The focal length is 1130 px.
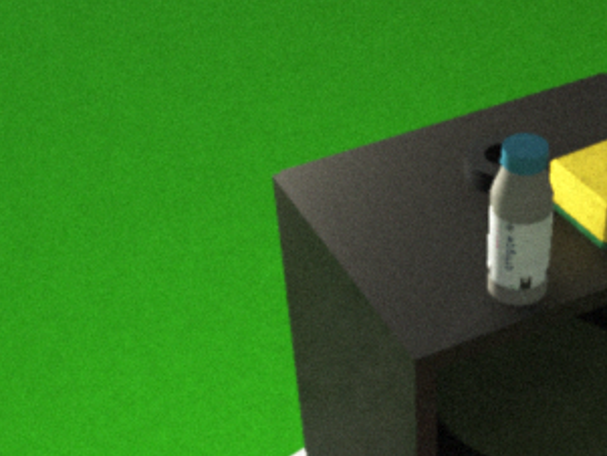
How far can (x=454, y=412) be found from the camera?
1.00m

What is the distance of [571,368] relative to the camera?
3.435 ft

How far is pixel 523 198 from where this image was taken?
734 mm

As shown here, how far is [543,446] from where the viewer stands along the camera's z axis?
0.97 metres

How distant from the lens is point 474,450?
3.218 ft

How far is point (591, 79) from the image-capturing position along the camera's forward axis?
1022 millimetres

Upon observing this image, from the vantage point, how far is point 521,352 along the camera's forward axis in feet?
3.51

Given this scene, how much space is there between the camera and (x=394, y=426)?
837 mm

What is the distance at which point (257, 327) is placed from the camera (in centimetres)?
288.9
